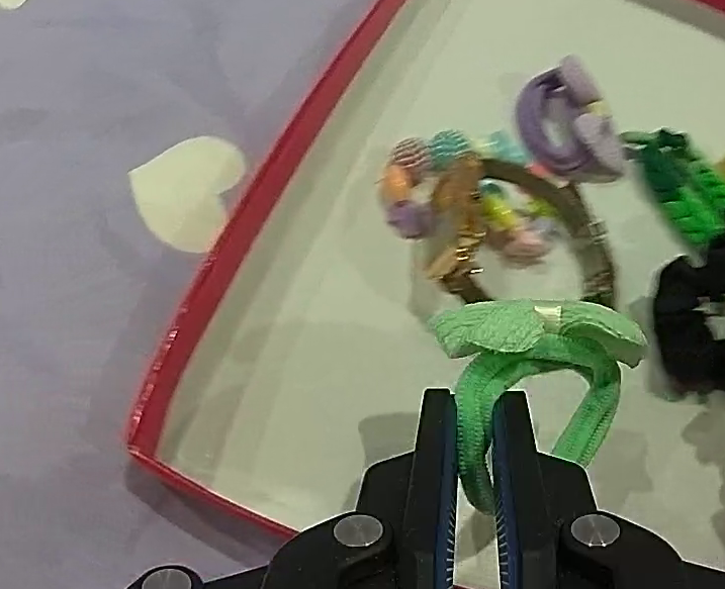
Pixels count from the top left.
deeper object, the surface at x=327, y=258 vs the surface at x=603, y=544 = surface at x=327, y=258
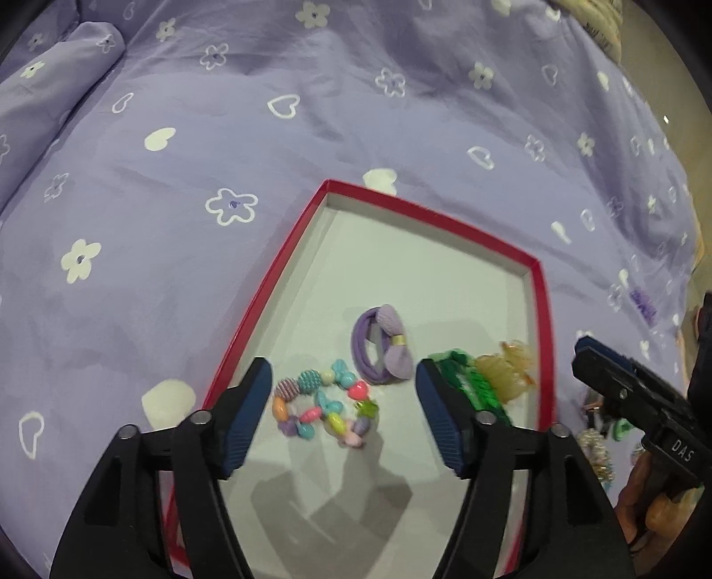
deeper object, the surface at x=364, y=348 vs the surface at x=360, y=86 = surface at x=360, y=86
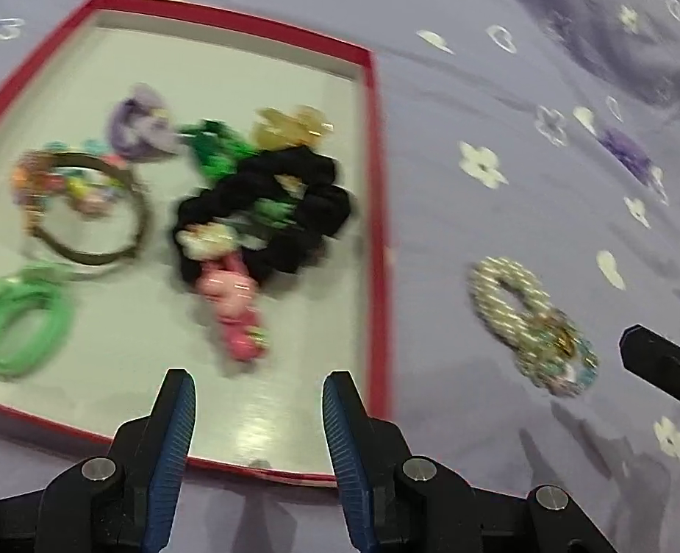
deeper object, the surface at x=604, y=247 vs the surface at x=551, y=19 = surface at x=551, y=19
